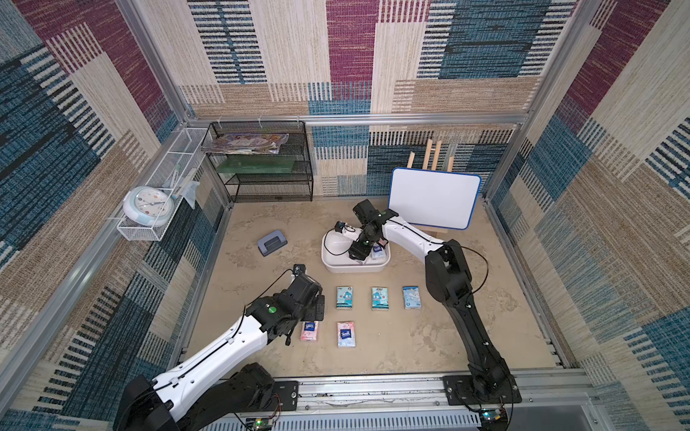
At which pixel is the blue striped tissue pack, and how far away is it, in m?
(412, 297), 0.904 m
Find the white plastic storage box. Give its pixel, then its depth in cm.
(336, 258), 101.6 cm
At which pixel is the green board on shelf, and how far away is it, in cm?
(229, 163), 103.1 cm
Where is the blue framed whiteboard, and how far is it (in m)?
(445, 198), 0.949 m
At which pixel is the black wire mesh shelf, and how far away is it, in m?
(263, 161), 1.085 m
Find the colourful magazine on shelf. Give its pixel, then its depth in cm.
(256, 143), 87.2 cm
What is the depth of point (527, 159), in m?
1.00
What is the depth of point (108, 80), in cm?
65.3
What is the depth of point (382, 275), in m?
0.98
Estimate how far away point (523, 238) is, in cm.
104.1
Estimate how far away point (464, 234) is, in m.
1.09
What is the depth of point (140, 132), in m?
0.75
